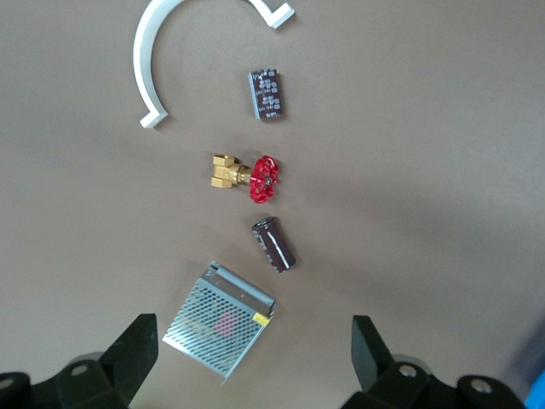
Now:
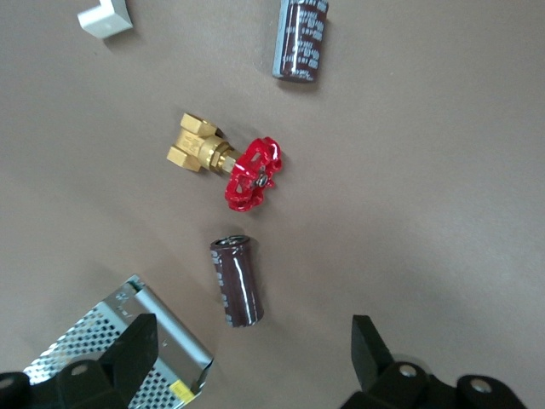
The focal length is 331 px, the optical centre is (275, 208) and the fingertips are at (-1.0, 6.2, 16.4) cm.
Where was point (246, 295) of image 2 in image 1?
[281, 252]
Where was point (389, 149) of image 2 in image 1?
[343, 137]
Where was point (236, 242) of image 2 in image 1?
[266, 222]
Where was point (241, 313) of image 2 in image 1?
[281, 263]
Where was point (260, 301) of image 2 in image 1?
[291, 253]
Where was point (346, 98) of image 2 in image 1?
[305, 116]
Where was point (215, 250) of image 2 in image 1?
[254, 230]
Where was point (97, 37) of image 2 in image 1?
[150, 127]
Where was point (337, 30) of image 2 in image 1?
[286, 78]
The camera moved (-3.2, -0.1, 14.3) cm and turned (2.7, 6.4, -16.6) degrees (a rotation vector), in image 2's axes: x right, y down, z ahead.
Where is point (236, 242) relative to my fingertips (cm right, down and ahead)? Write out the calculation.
Match in image 1: (266, 222)
Lens distortion: small
Corrected for the turn = (266, 222) rotated by (-2.7, -6.4, 16.6) degrees = (223, 229)
Shift in x = 223 − 236 = -13 px
Pixels from centre = 223 − 275 = -52 px
Depth = (focal length × move right − pixels from centre × move ahead) / shift = (331 × (-3.2) − (-52) × 14.3) / (-13) = (-1059.2 − (-743.6)) / (-13) = -315.6 / (-13) = 24.3 cm
Right of the camera = (x − centre x) × depth / focal length = (236 − 275) × 24.3 / 331 = -2.9 cm
Down from the camera = (y − centre y) × depth / focal length = (242 − 208) × 24.3 / 331 = 2.5 cm
Offset = (right, down, depth) − fingertips = (-2.9, 2.5, 24.3) − (-1.0, 6.2, 16.4) = (-1.9, -3.7, 7.9) cm
Would closing now pinch that exact spot? no
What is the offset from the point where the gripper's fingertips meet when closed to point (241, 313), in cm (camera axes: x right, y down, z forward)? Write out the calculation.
Match in image 1: (281, 263)
Lens distortion: small
Corrected for the turn = (281, 263) rotated by (-2.7, -6.4, 16.6) degrees = (226, 273)
Shift in y = 273 − 313 = -40 px
Pixels from centre = 273 − 208 = 65 px
Depth = (focal length × move down − pixels from centre × move ahead) / shift = (331 × (-0.1) − 65 × 14.3) / (-40) = (-33.1 − 929.5) / (-40) = -962.6 / (-40) = 24.1 cm
Right of the camera = (x − centre x) × depth / focal length = (241 − 275) × 24.1 / 331 = -2.5 cm
Down from the camera = (y − centre y) × depth / focal length = (313 − 208) × 24.1 / 331 = 7.6 cm
Offset = (right, down, depth) − fingertips = (-2.5, 7.6, 24.1) − (-1.0, 6.2, 16.4) = (-1.5, 1.4, 7.7) cm
Would closing now pinch that exact spot? no
